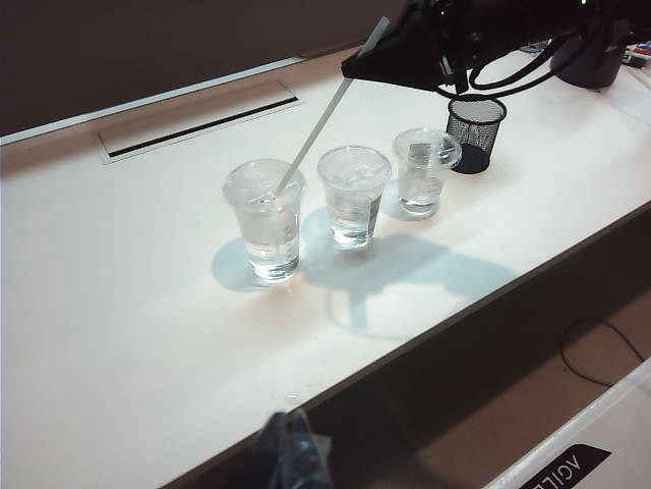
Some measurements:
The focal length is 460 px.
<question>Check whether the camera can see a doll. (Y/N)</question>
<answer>N</answer>
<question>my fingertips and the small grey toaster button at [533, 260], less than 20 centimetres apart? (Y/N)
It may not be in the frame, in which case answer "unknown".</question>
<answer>unknown</answer>
